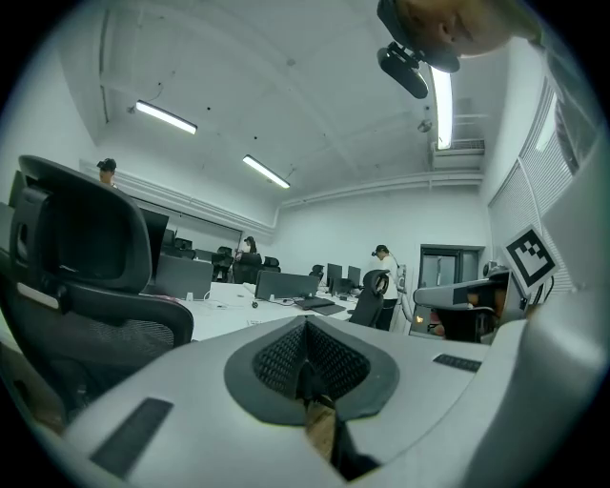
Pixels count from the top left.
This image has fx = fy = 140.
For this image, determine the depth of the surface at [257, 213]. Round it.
~3.9 metres
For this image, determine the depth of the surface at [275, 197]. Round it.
~4.4 metres
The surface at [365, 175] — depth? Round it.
~3.1 metres
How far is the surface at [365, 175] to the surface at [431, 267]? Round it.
~2.4 metres
